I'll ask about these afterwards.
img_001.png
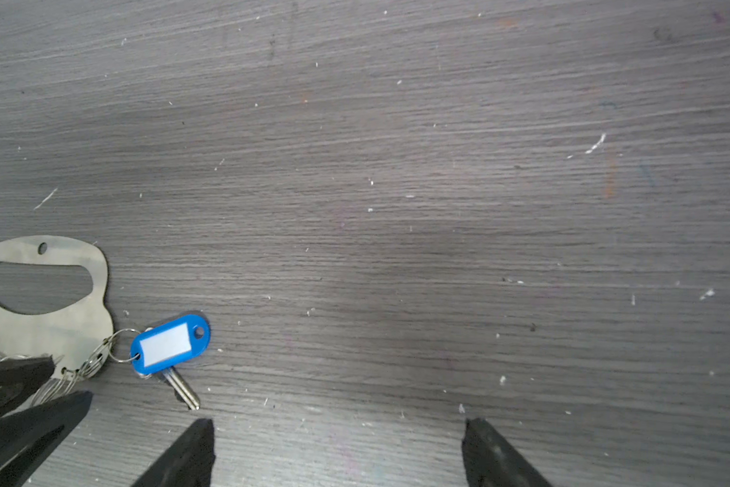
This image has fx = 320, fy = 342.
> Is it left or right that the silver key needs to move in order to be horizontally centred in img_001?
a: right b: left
a
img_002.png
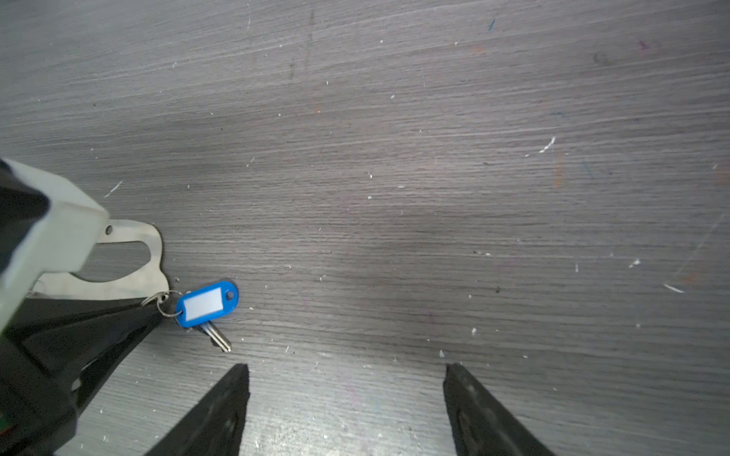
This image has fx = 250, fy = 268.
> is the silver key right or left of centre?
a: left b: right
a
